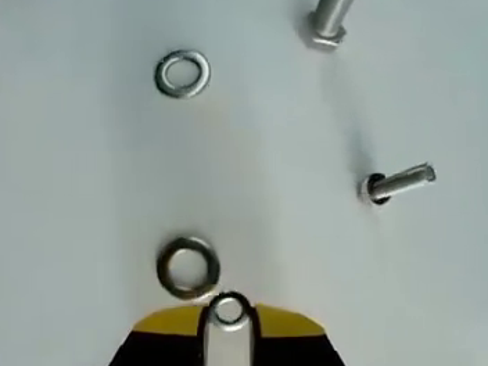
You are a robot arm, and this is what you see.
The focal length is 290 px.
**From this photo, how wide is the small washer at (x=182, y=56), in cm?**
Approximately 3.6 cm

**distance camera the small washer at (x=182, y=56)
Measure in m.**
Approximately 0.185 m

